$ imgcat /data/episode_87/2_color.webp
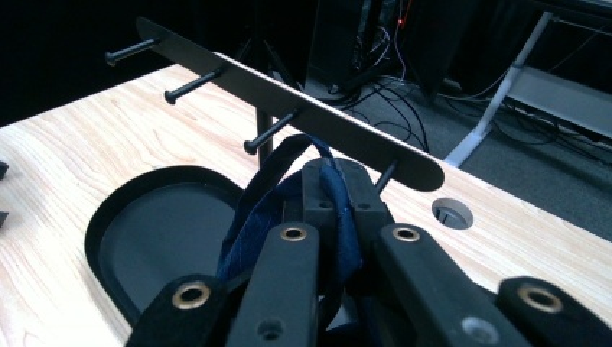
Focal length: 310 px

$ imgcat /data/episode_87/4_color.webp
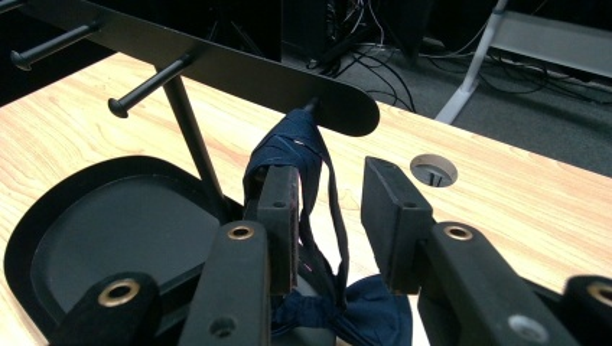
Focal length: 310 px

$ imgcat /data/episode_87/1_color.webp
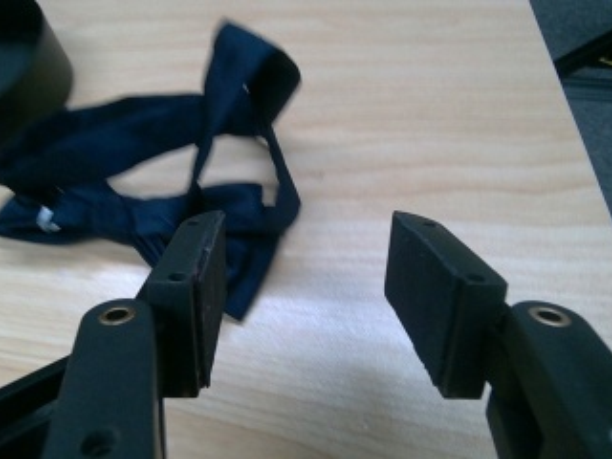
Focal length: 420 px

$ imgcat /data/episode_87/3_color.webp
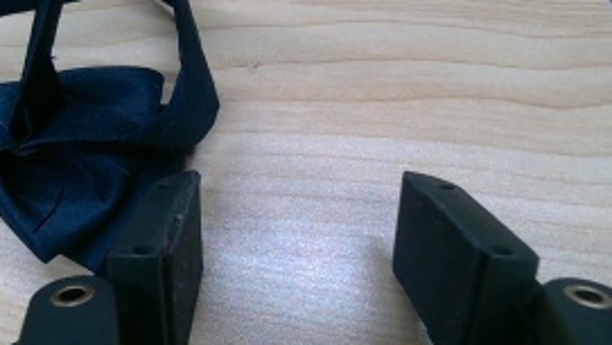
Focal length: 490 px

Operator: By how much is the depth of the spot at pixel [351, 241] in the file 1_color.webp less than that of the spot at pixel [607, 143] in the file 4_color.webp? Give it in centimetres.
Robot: 107.8 cm
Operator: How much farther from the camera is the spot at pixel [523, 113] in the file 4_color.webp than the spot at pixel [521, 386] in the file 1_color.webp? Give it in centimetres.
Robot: 131.1 cm
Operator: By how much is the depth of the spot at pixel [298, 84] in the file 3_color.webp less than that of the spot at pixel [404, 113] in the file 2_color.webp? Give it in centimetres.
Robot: 149.9 cm
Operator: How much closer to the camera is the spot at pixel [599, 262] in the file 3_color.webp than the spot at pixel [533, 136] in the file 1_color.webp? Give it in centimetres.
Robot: 7.0 cm
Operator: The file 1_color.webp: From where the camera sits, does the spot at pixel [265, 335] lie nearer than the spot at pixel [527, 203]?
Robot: yes
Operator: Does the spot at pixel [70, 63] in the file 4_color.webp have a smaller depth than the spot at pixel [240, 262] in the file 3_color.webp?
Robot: no
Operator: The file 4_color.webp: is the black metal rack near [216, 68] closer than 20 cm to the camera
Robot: yes
